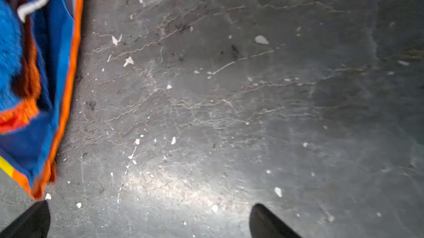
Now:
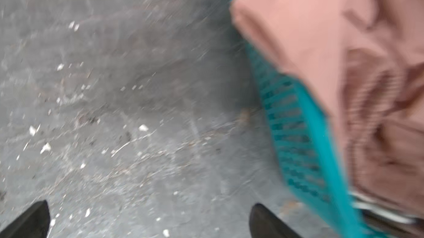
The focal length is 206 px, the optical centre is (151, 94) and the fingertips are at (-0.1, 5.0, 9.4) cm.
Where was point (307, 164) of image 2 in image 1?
out of view
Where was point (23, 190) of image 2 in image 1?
[109, 104]
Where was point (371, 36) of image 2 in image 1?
out of view
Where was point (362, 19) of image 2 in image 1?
out of view
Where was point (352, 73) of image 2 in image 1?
out of view
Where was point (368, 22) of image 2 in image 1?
out of view
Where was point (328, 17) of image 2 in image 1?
out of view
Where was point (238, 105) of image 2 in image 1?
out of view
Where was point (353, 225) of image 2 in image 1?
out of view
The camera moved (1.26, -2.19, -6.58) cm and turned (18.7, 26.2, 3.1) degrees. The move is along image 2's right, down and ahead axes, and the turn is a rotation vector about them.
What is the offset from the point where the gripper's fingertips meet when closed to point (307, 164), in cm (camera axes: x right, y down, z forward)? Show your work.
Same point in image 1: out of view, so can't triangulate
Depth ≈ 17.1 cm
Right of the camera ≈ 13.1 cm
Down from the camera ≈ 5.4 cm
Offset = (right, down, depth) − fingertips = (13.1, 5.4, 17.1) − (-0.1, 5.0, 9.4) = (13.2, 0.4, 7.7) cm
Is that point where the fingertips would close? no
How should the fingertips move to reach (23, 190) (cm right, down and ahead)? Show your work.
Same point in image 1: (109, 104)
Lens distortion: small
Corrected for the turn = (109, 104) rotated by (-18.7, -26.2, -3.1) degrees = (-16, 195)
Shift in x = -16 − 23 = -39 px
Pixels from centre = -16 − 151 = -167 px
Depth = (focal length × move right − pixels from centre × move ahead) ÷ shift = (206 × 1.26 − (-167) × (-6.58)) ÷ (-39) = (259.56 − 1098.86) ÷ (-39) = -839.3 ÷ (-39) = 21.5 cm
Right of the camera ≈ -13.4 cm
Down from the camera ≈ 9.4 cm
Offset = (right, down, depth) − fingertips = (-13.4, 9.4, 21.5) − (-0.1, 5.0, 9.4) = (-13.3, 4.4, 12.1) cm
Is that point where the fingertips would close? no
